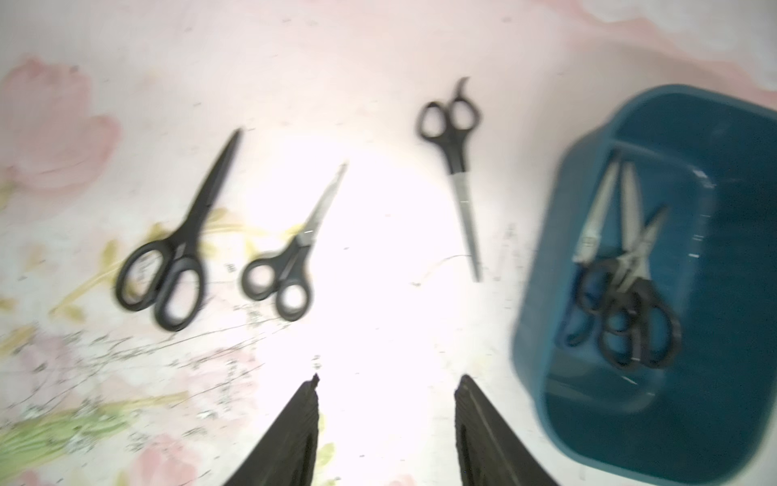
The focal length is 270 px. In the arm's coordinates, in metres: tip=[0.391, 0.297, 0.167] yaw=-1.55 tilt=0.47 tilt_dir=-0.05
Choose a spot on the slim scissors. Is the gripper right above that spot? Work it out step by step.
Slim scissors: pixel (456, 168)
Spot straight below the gripper: (380, 300)
Gap right in the image: about 0.065 m
Gap up in the image: about 0.109 m
Image right, in the arm's axes = (cos(yaw), sin(yaw)) = (cos(-1.55), sin(-1.55)) = (0.021, -1.000)
Image up, in the arm's axes = (-sin(yaw), cos(yaw)) = (1.000, 0.021)
Move = gap right * image right + gap up * image up = 0.065 * (0.021, -1.000) + 0.109 * (1.000, 0.021) = (0.110, -0.063) m
Goal = tip + move = (0.391, 0.297) + (0.110, -0.063) = (0.501, 0.234) m
Distance to move = sqrt(0.110^2 + (-0.063)^2) = 0.127 m
Lined up (within 0.02 m)? 0.127 >= 0.02, so no
